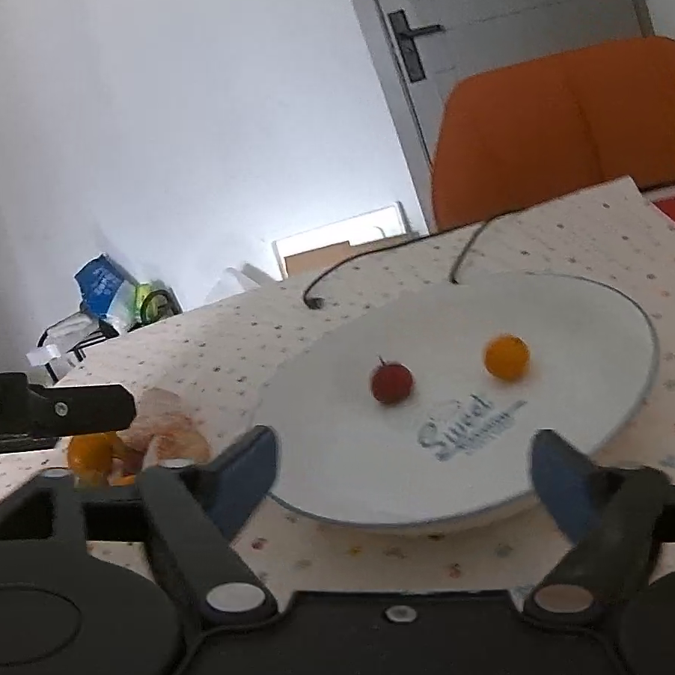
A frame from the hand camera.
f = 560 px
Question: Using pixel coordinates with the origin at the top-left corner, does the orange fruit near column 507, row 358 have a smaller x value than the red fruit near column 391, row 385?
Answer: no

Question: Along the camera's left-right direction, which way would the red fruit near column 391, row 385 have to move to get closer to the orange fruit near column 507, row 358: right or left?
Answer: right

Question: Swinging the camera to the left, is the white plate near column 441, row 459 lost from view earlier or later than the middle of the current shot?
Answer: earlier

